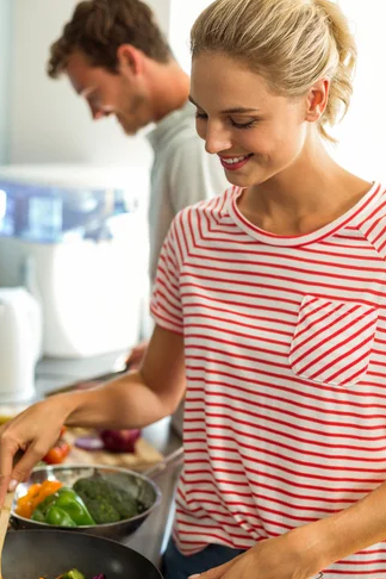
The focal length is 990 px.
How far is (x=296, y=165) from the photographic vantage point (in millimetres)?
1208

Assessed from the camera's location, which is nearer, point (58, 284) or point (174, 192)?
point (174, 192)

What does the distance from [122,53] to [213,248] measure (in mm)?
904

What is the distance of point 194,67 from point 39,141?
6.24 feet

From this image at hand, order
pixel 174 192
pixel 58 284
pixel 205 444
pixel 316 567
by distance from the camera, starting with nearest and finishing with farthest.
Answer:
pixel 316 567 < pixel 205 444 < pixel 174 192 < pixel 58 284

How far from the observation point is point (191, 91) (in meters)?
1.16

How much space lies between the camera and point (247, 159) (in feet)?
3.76

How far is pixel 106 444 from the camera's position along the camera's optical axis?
1914mm

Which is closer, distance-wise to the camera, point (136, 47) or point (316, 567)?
point (316, 567)

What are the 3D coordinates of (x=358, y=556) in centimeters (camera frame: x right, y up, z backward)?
(20, -32, -120)

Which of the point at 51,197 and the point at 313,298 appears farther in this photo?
the point at 51,197

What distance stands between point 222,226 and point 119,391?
0.29m

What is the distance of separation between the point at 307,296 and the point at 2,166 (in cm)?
186

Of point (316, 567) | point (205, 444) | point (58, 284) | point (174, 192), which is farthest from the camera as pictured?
point (58, 284)

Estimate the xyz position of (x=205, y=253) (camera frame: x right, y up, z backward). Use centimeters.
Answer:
(2, 5, -130)

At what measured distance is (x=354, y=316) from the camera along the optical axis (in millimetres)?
1172

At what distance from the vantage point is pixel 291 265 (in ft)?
3.98

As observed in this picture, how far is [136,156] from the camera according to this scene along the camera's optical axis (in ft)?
9.64

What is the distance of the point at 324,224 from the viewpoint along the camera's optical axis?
121 cm

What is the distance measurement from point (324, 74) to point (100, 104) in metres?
1.05

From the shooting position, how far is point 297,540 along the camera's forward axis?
3.45 feet

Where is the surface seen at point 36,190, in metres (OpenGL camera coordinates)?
(-0.42, 0.27, -2.64)

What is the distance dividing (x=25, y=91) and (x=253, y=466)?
6.48 ft
